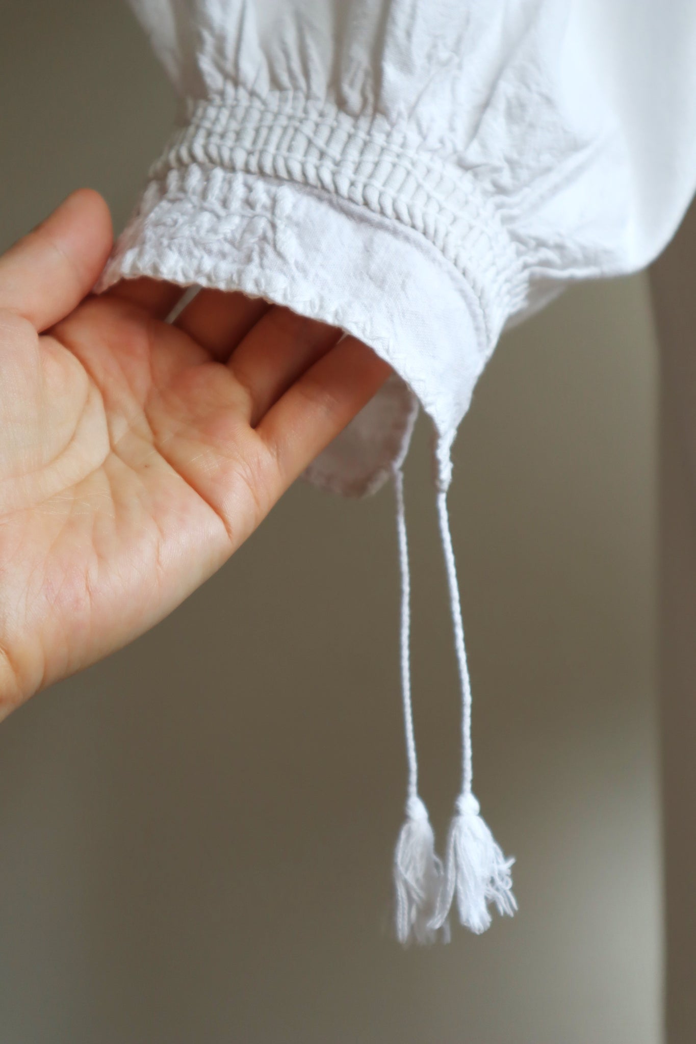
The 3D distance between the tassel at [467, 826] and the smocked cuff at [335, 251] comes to 150 mm.
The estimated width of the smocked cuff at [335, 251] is 93 mm.
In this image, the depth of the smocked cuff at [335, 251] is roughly 297 mm.
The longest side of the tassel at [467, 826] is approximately 127 mm.
